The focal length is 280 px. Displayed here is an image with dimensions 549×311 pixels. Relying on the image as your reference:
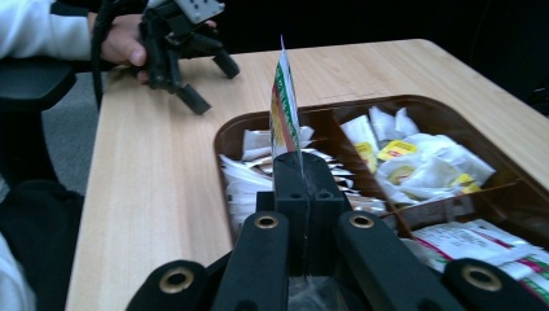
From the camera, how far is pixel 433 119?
310mm

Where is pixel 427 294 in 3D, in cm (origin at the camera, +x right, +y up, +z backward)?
(2.6, -2.4, -4.8)

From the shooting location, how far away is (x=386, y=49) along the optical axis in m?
0.526

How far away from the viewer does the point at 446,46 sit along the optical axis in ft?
4.552

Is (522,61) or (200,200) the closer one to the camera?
(200,200)

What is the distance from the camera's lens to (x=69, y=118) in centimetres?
129.6

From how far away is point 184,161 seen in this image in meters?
0.306

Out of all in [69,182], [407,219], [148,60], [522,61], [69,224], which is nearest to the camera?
[407,219]

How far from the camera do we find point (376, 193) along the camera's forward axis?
0.234 m

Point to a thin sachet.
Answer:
(282, 109)

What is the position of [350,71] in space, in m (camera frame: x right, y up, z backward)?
(0.125, 0.137, -0.460)

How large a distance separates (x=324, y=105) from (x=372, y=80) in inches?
8.03

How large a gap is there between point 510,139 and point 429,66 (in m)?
0.187

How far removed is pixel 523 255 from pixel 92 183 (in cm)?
37.0

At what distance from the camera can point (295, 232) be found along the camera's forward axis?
3.14 inches

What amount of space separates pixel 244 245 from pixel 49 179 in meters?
0.455

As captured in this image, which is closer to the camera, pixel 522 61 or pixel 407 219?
pixel 407 219

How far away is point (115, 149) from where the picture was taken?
0.312 m
